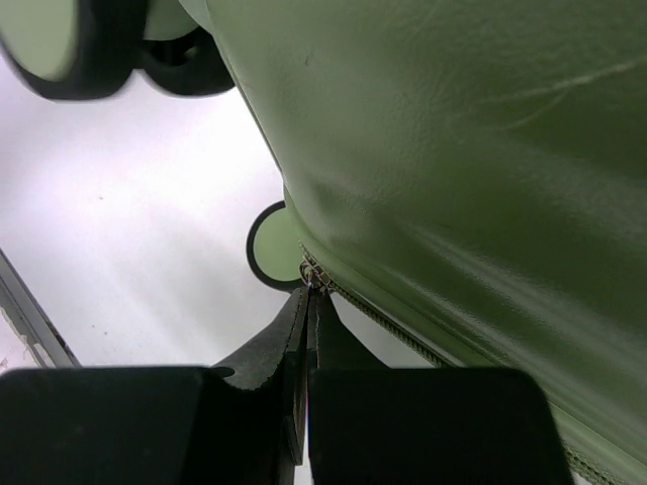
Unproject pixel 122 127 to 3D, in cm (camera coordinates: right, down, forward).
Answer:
(-18.9, -11.0, 36.9)

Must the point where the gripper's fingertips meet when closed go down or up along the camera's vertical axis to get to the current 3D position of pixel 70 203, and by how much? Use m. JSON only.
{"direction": "up", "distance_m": 0.056}

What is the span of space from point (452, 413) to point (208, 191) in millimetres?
311

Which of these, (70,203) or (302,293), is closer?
(302,293)

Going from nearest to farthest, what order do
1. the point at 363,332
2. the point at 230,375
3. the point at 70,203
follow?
the point at 230,375 → the point at 363,332 → the point at 70,203

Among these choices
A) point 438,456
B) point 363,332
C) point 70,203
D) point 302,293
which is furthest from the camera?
point 70,203

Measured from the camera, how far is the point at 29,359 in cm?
29.2

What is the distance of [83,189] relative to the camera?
1.145ft

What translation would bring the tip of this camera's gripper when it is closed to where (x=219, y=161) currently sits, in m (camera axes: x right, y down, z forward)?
(-0.082, -0.089, 0.179)

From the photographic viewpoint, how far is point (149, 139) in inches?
13.99

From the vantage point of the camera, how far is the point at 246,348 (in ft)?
0.302

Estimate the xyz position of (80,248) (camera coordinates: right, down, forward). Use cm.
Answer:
(-20.0, 0.2, 32.4)

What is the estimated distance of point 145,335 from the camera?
28.1cm

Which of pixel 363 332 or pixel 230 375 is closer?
pixel 230 375

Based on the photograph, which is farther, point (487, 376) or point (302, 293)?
point (302, 293)

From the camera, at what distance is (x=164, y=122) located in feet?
1.181

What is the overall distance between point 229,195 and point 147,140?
0.110m

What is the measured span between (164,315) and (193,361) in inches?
1.65

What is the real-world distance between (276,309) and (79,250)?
0.181 m

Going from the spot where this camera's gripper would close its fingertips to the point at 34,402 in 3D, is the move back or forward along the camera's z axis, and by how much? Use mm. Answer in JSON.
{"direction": "back", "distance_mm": 117}

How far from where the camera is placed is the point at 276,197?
0.302 metres

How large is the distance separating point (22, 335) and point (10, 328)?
0.052ft

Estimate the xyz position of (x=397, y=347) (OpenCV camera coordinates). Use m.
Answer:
(0.044, 0.062, 0.245)

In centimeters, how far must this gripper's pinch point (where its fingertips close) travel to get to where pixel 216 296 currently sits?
15.1

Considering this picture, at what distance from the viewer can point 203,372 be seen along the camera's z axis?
0.035 m

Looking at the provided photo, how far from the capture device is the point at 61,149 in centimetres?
37.6
